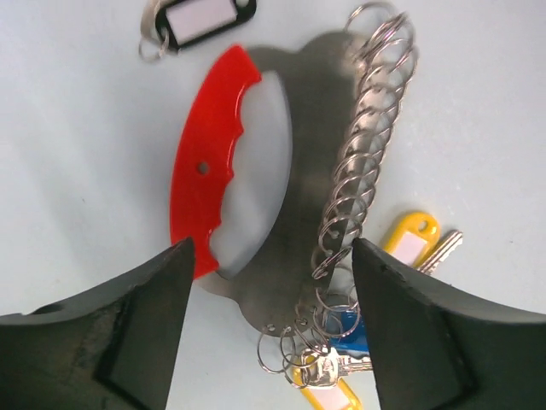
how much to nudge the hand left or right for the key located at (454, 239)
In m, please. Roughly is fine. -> 0.09 m right
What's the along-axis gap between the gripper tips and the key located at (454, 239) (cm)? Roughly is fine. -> 1 cm
